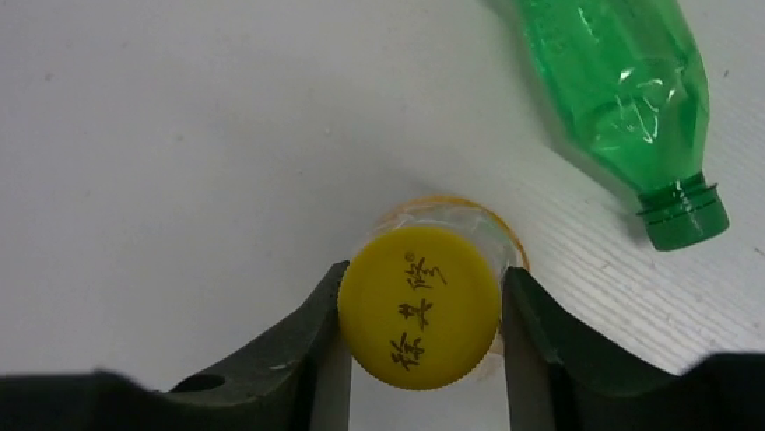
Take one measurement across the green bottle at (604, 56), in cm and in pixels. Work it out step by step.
Real size ≈ 5.8 cm
Edges: (543, 84), (685, 19)
Apparent size = √((685 - 543)² + (84 - 19)²) = 156 px
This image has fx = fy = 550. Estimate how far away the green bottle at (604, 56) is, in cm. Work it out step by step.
Depth = focal length · real size / apparent size = 550 · 5.8 / 156 = 20.4 cm
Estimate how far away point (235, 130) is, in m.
0.272
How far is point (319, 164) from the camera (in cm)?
26.4
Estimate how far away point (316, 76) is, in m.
0.269
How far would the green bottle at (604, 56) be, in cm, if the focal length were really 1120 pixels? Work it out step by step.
Depth = focal length · real size / apparent size = 1120 · 5.8 / 156 = 41.6 cm
